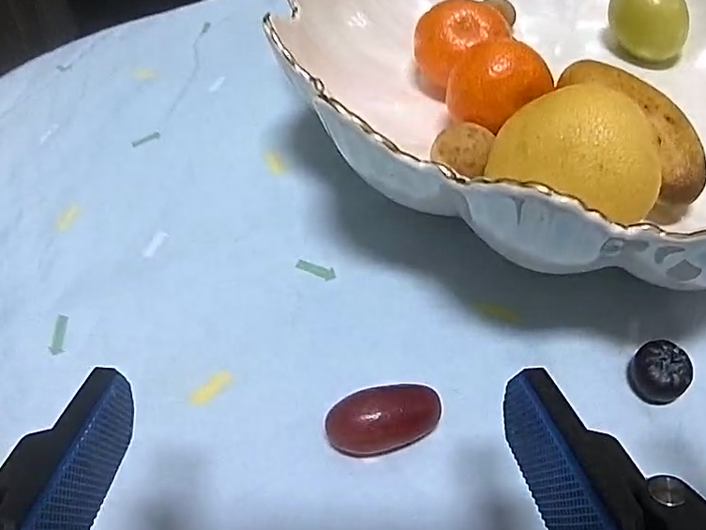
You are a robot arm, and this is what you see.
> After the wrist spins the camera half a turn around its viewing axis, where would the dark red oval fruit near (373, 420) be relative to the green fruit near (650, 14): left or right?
right
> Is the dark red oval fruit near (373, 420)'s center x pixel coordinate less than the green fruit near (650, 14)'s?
yes
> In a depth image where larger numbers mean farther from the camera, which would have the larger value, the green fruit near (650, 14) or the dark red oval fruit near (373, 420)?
the green fruit
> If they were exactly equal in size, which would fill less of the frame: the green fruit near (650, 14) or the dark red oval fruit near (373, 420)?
the green fruit
